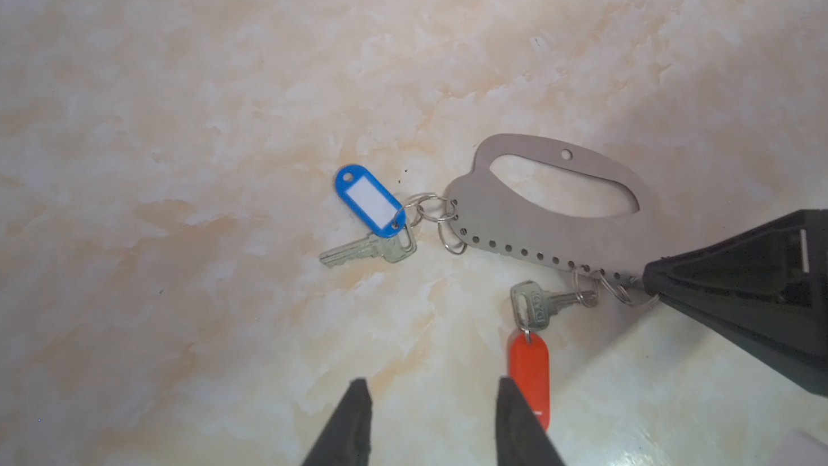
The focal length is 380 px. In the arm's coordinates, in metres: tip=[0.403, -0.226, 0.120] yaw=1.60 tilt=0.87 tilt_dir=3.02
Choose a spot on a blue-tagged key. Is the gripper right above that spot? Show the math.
Blue-tagged key: pixel (360, 190)
Going straight down, the gripper lands at: (386, 376)
Gap right in the picture ≈ -0.018 m
Gap up in the picture ≈ 0.092 m
Picture right, in the arm's axes = (cos(yaw), sin(yaw)) = (cos(1.60), sin(1.60)) = (-0.029, 1.000)
Picture up, in the arm's axes = (-sin(yaw), cos(yaw)) = (-1.000, -0.029)
Move = gap right * picture right + gap up * picture up = -0.018 * (-0.029, 1.000) + 0.092 * (-1.000, -0.029) = (-0.091, -0.021) m
Target = tip + move = (0.403, -0.226) + (-0.091, -0.021) = (0.312, -0.247) m
Distance to move = sqrt((-0.091)^2 + (-0.021)^2) = 0.093 m
Lined up (within 0.02 m)? 0.093 >= 0.02, so no
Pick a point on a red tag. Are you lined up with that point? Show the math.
Red tag: pixel (530, 358)
Going straight down, the gripper lands at: (386, 376)
Gap right in the picture ≈ 0.078 m
Gap up in the picture ≈ 0.008 m
Picture right, in the arm's axes = (cos(yaw), sin(yaw)) = (cos(1.60), sin(1.60)) = (-0.029, 1.000)
Picture up, in the arm's axes = (-sin(yaw), cos(yaw)) = (-1.000, -0.029)
Move = gap right * picture right + gap up * picture up = 0.078 * (-0.029, 1.000) + 0.008 * (-1.000, -0.029) = (-0.010, 0.078) m
Target = tip + move = (0.403, -0.226) + (-0.010, 0.078) = (0.393, -0.148) m
Distance to move = sqrt((-0.010)^2 + 0.078^2) = 0.079 m
Lined up (within 0.02 m)? 0.079 >= 0.02, so no
